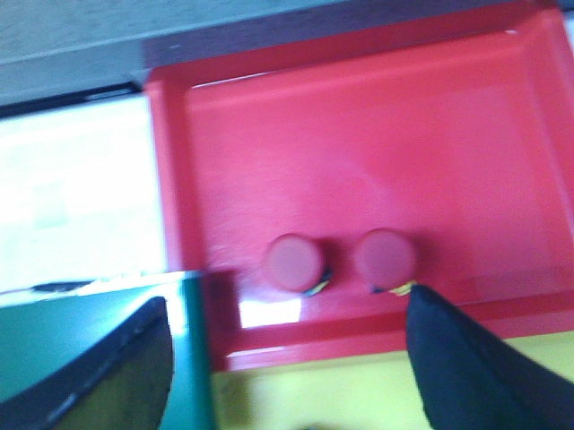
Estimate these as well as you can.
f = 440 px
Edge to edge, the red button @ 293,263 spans 3.7cm.
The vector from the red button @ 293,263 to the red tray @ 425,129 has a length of 16.6cm.
